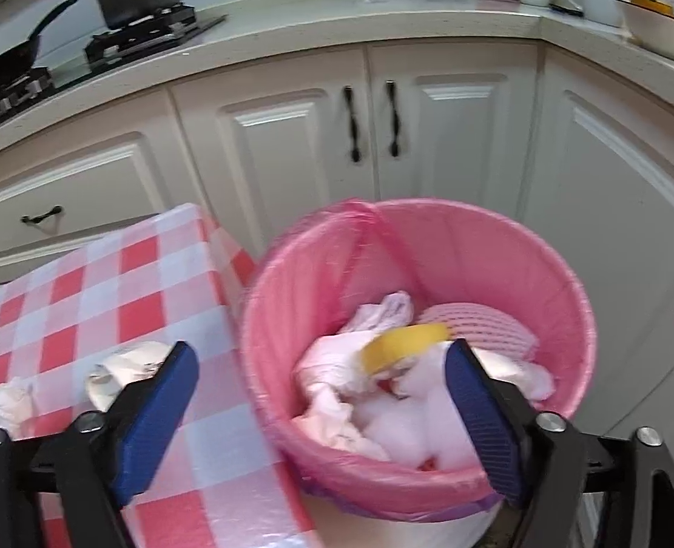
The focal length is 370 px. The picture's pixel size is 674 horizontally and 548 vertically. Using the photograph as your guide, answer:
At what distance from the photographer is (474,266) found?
325mm

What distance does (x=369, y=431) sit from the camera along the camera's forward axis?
270 mm

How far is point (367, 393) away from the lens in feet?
1.010

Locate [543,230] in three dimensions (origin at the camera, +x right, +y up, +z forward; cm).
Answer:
(39.0, 7.7, 62.6)

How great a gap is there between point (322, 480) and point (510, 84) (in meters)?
0.602

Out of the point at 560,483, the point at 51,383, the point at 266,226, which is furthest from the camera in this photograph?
the point at 266,226

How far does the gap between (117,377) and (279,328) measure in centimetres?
13.2

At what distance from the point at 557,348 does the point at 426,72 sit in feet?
1.434

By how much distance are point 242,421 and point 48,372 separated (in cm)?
23.8

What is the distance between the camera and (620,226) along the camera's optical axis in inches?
15.66

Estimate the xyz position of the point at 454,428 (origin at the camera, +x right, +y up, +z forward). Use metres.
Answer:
(0.082, -0.109, 0.238)

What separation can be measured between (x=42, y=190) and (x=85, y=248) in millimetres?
253

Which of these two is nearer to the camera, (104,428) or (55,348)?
(104,428)

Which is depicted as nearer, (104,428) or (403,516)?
(104,428)

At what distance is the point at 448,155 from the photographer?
599mm

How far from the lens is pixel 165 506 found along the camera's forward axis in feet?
0.699

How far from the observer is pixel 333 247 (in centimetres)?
32.0

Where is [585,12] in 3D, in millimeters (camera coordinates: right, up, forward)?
(445, 445, 423)

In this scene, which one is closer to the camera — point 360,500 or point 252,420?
point 360,500

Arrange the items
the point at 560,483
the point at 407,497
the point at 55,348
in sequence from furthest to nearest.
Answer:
the point at 55,348, the point at 407,497, the point at 560,483

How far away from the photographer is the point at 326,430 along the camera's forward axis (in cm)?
26.3

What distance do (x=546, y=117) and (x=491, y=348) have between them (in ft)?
1.505

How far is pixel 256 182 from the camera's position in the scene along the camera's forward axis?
603mm
